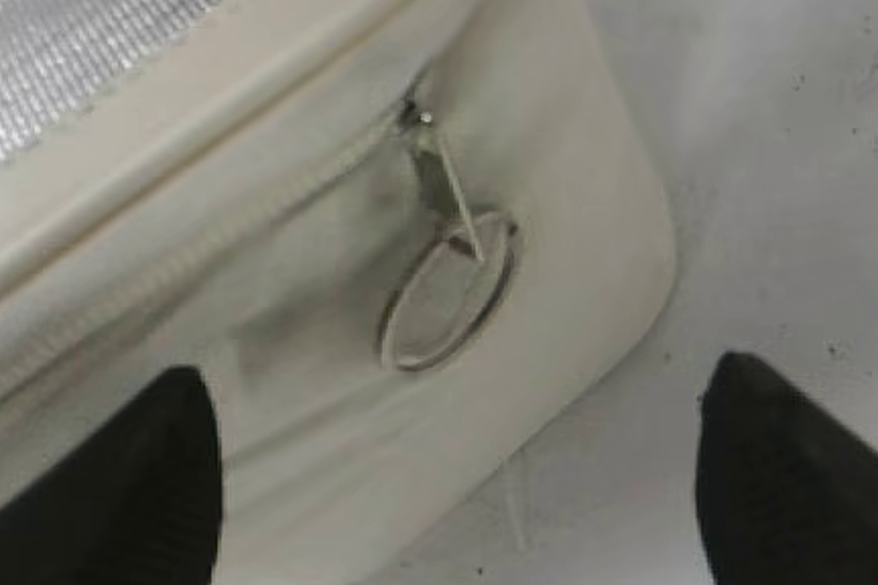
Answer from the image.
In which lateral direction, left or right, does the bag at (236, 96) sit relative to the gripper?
Left.
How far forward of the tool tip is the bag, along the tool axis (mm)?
9 mm.
